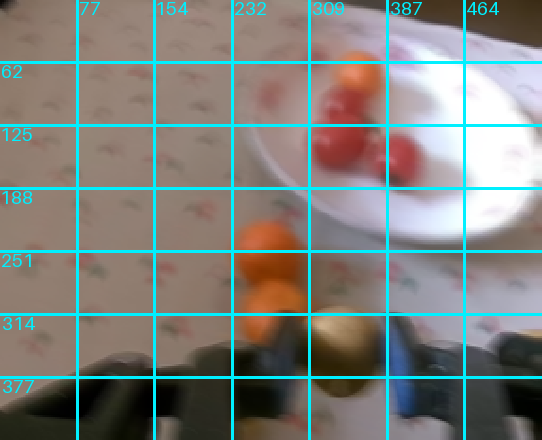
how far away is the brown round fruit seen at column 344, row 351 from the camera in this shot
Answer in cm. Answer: 14.1 centimetres
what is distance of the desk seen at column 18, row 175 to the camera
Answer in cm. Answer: 26.4 centimetres
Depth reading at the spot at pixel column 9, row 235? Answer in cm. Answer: 24.1 centimetres
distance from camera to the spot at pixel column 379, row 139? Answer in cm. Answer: 30.8 centimetres
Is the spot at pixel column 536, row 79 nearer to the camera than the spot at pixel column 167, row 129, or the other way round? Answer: the spot at pixel column 167, row 129
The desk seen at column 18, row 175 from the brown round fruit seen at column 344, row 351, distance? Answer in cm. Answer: 22.0 centimetres
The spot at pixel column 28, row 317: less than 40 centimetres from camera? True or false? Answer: true
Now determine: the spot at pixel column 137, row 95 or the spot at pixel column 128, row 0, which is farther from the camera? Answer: the spot at pixel column 128, row 0
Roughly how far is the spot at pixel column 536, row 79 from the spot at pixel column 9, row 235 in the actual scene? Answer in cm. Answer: 42.5 centimetres
